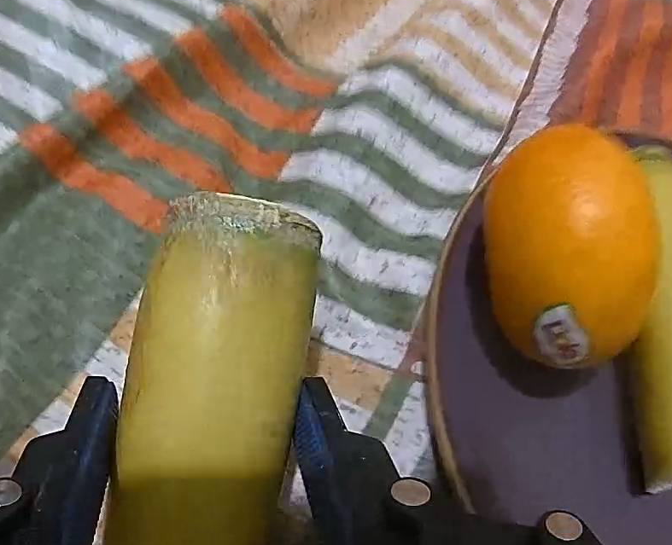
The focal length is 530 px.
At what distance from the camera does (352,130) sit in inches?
7.39

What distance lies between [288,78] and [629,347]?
0.572ft

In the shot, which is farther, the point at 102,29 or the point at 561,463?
the point at 102,29

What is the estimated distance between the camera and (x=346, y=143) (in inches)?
7.28

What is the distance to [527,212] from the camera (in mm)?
119

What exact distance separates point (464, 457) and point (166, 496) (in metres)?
0.072

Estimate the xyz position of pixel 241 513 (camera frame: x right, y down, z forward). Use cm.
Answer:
(-1.7, 4.7, 9.5)

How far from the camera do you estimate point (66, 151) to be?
0.173m

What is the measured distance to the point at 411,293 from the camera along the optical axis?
0.162 meters

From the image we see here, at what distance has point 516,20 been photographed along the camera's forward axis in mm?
227

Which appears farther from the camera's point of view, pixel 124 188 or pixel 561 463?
pixel 124 188

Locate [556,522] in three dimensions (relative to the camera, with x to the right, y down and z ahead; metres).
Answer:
(0.039, 0.041, 0.076)

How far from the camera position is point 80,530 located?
0.069 m

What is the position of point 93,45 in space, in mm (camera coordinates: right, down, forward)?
(-113, -113, 221)

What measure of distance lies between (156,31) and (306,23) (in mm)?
75

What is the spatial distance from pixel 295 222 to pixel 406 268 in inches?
2.64

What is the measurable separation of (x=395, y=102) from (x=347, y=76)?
39mm

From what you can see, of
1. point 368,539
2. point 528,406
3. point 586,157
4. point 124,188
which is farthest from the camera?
point 124,188

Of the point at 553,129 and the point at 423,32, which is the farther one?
the point at 423,32

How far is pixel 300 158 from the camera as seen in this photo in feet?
0.629

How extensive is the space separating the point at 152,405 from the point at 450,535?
0.196ft

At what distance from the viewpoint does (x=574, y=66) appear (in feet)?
0.697

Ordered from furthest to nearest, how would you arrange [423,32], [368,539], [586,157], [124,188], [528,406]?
1. [423,32]
2. [124,188]
3. [528,406]
4. [586,157]
5. [368,539]
